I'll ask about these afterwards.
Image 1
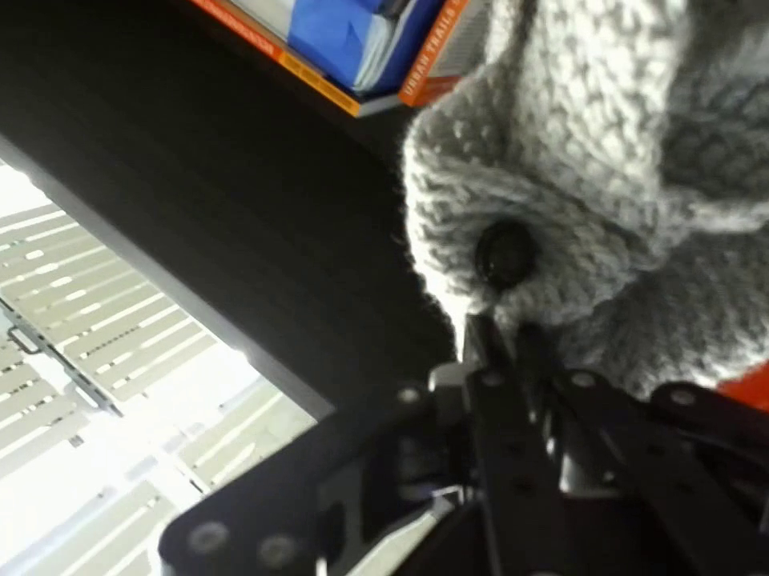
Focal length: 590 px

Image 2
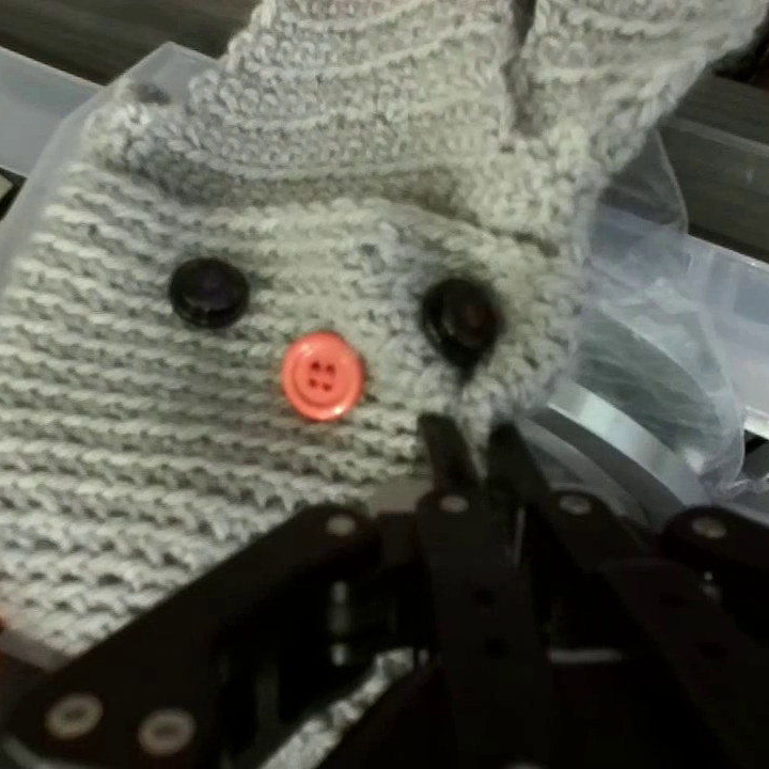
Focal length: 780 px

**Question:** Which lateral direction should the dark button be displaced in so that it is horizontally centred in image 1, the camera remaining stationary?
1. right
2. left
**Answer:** 2. left

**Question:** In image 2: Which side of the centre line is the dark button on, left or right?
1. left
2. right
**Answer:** 1. left

